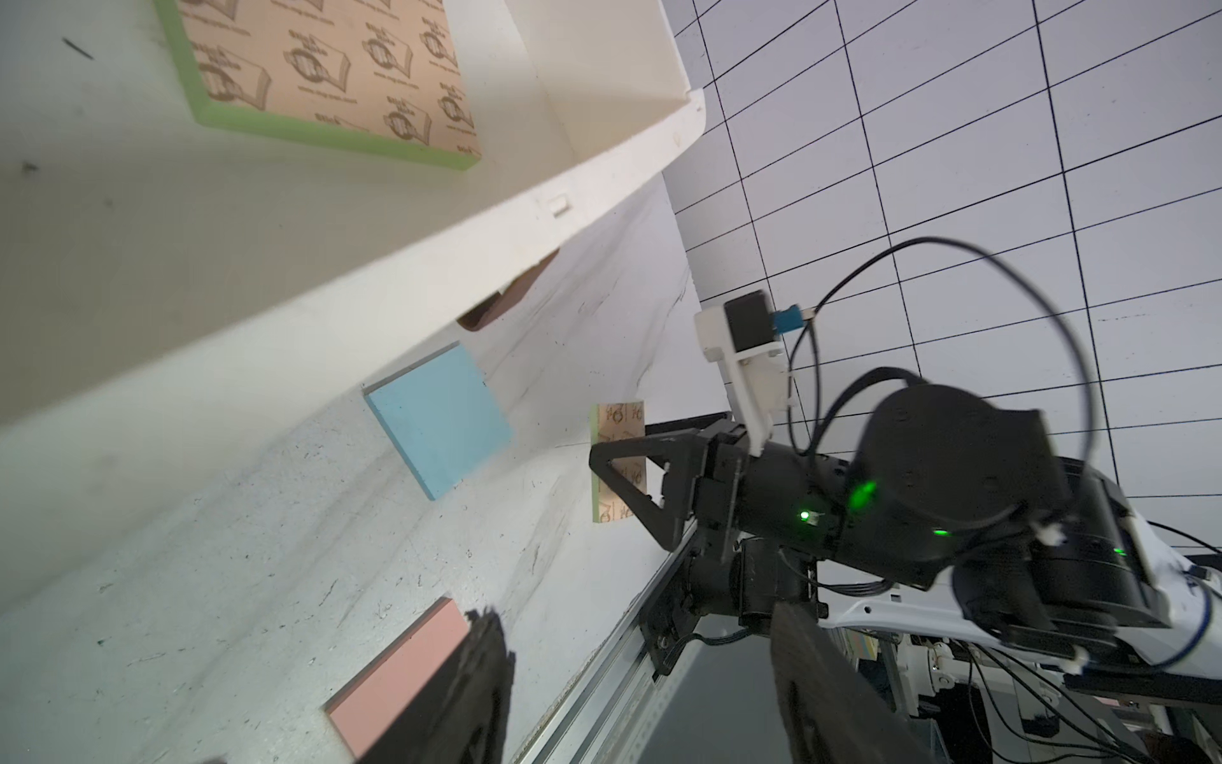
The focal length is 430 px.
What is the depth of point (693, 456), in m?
0.258
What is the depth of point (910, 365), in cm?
58.7
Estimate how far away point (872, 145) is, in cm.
53.8
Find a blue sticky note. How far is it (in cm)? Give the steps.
Location: (435, 407)
Edge pixels: (411, 367), (475, 468)
Size in pixels = √((475 - 411)² + (468 - 367)²) = 120 px
True size ≈ 8.1 cm
Distance = focal length · true size / size in pixels = 430 · 8.1 / 120 = 29.0 cm
